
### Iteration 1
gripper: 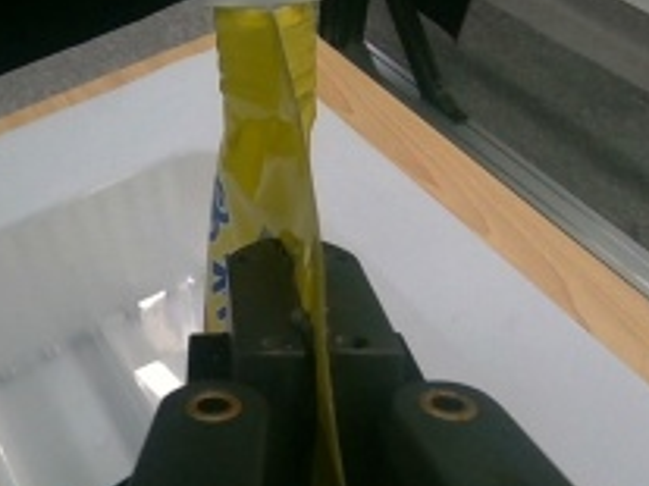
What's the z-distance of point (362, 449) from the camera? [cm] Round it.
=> 8cm
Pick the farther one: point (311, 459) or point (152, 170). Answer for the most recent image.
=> Point (152, 170)

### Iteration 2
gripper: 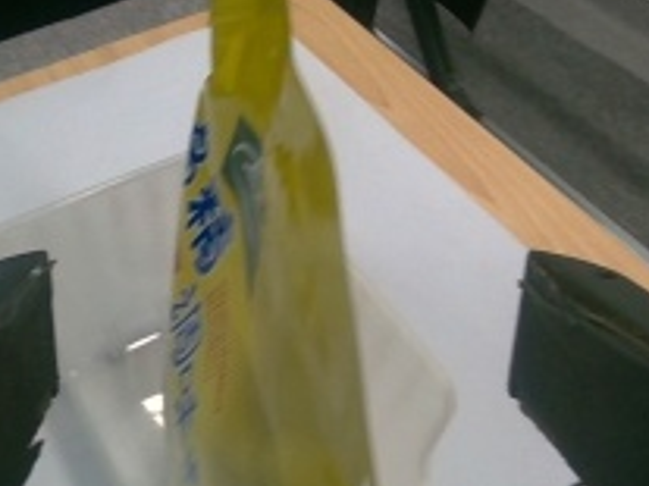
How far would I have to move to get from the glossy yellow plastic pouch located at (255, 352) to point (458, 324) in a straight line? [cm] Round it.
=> 21cm
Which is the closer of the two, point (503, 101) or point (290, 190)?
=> Point (290, 190)
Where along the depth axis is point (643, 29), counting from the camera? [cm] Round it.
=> 162cm
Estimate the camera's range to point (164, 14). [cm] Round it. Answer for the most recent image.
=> 142cm
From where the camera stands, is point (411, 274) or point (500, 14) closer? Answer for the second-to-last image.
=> Point (411, 274)
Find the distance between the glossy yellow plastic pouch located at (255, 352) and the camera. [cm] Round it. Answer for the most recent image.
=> 13cm
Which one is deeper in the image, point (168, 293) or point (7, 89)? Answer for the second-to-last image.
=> Point (7, 89)
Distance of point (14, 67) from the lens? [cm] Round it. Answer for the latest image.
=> 130cm
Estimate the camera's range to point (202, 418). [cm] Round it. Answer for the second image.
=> 15cm
